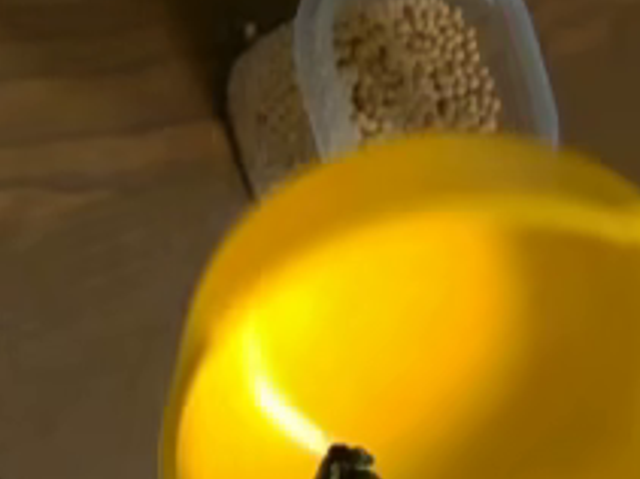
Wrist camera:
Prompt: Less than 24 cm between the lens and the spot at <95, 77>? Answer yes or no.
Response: no

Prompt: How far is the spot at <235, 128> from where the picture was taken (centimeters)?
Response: 42.6 cm

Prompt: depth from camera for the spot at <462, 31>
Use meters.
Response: 0.489 m

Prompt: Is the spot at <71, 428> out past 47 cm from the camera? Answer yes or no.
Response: no

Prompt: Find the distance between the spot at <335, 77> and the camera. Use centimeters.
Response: 37.4 cm

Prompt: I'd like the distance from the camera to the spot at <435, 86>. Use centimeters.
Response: 47.2 cm

